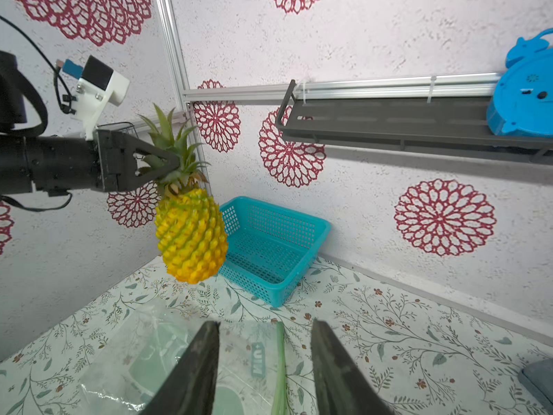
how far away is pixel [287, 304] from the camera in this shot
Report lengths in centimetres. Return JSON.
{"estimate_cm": 55.7}
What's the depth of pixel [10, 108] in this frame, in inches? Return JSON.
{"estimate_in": 7.3}
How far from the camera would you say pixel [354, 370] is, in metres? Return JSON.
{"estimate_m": 0.071}
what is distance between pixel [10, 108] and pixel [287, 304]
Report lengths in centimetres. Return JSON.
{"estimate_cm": 53.7}
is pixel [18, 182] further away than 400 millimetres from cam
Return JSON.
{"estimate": false}
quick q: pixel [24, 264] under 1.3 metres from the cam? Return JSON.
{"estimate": true}
